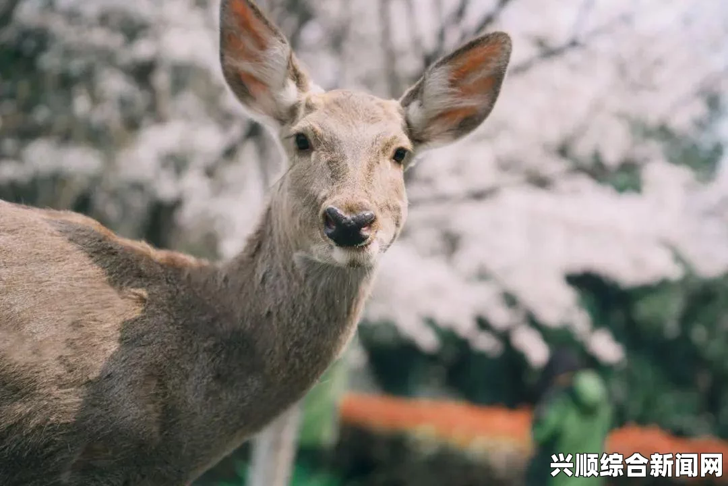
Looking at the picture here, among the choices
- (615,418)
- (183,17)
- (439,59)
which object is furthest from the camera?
(615,418)

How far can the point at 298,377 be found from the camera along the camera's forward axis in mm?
2939

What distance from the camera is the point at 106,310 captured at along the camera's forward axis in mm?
2740

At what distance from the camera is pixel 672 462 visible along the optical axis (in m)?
9.55

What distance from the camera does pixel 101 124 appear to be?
882cm

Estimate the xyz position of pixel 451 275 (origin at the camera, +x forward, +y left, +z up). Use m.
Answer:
(8.95, -0.94, -0.35)

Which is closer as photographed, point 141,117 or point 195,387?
point 195,387

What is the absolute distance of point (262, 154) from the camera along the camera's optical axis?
321 inches

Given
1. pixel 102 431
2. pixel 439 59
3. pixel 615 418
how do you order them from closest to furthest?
pixel 102 431
pixel 439 59
pixel 615 418

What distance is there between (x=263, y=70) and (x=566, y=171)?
5683 millimetres

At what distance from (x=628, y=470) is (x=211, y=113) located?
20.5 feet

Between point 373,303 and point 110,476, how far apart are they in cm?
623

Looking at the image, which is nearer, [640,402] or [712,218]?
[712,218]

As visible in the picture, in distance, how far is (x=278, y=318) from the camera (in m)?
2.96

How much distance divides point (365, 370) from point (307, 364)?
19.1 m

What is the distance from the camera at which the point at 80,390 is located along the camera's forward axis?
8.50 ft

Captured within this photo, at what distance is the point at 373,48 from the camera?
31.5 feet

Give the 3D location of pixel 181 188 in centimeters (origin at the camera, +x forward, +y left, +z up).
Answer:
(780, 170, 51)

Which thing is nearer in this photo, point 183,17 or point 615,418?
point 183,17

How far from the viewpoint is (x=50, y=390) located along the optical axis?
2561mm

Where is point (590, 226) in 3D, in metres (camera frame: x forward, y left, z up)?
(8.85, -2.41, 0.18)

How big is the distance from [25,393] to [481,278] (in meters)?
8.05

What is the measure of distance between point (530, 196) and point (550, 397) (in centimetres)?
208
